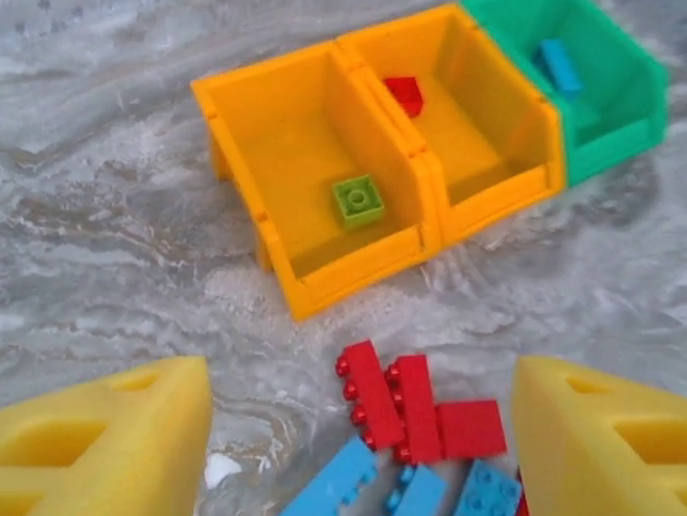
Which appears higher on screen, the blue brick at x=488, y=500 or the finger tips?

the finger tips

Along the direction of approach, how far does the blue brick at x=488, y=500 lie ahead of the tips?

approx. 6.0 inches

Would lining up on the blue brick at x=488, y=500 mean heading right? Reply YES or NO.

YES

